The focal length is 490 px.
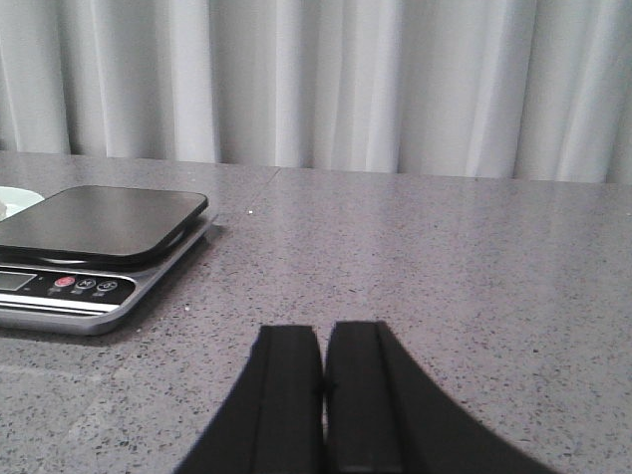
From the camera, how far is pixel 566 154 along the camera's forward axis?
69.1 centimetres

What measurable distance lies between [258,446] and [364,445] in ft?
0.049

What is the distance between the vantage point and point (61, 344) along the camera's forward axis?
0.302 meters

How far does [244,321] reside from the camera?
332mm

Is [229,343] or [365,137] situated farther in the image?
[365,137]

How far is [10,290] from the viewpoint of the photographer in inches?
12.51

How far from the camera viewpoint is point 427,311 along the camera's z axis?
0.353 metres

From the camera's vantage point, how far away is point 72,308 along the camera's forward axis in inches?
11.91

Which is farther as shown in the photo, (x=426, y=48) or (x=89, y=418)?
(x=426, y=48)

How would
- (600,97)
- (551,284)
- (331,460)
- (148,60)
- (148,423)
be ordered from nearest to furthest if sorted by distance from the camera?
(331,460)
(148,423)
(551,284)
(600,97)
(148,60)

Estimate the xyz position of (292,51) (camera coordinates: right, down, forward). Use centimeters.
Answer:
(-3.2, -25.6, 67.2)

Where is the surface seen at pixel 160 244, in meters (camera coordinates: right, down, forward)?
(-0.114, 0.005, 0.360)

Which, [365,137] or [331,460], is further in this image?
[365,137]

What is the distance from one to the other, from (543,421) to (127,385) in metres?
0.219

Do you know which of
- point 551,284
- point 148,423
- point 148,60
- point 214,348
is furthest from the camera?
point 148,60

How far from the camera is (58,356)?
0.291 m

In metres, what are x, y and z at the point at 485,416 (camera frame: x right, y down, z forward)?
(0.087, 0.092, 0.257)

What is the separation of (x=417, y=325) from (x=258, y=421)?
0.275m

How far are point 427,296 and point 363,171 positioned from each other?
0.379 m

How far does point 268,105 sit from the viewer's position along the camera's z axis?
0.726 meters

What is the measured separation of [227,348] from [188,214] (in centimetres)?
15.2

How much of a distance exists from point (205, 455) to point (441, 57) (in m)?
0.688

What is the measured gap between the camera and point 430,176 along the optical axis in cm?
70.6
